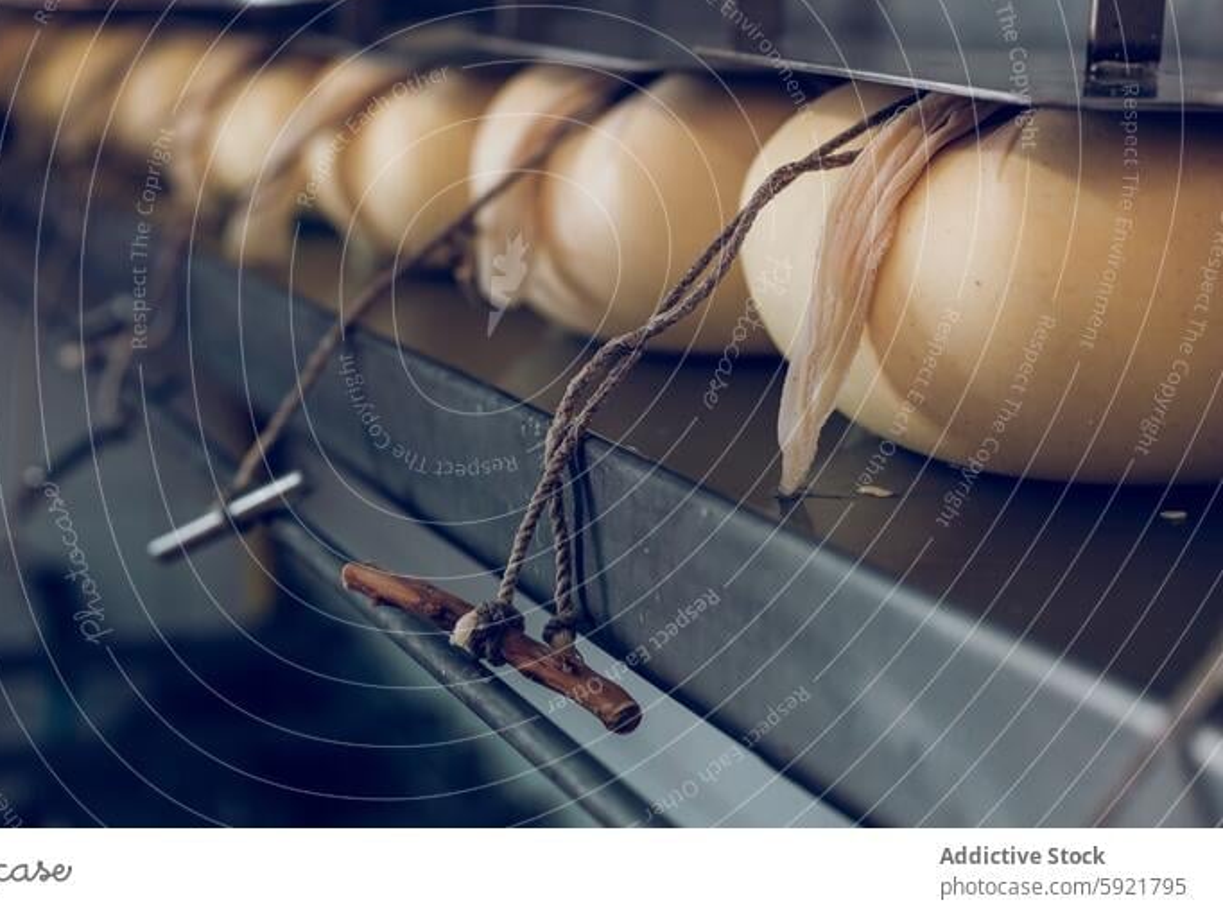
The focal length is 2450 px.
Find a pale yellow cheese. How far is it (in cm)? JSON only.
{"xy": [621, 203], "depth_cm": 93.5}
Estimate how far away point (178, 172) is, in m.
1.355
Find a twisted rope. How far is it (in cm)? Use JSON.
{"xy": [614, 373], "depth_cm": 80.0}
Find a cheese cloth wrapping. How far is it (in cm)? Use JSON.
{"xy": [858, 267], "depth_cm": 78.9}
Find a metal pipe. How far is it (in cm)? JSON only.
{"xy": [221, 522], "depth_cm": 101.1}
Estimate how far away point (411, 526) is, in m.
0.944
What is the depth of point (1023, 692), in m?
0.686
